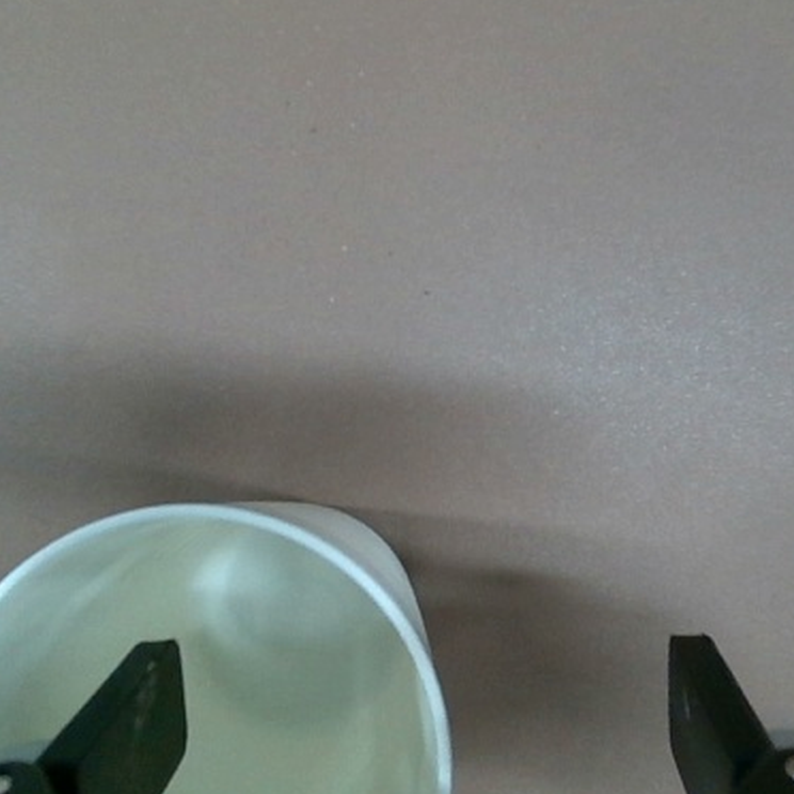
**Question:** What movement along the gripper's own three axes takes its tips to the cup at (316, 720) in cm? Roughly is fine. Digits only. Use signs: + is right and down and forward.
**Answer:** -3, 3, 2

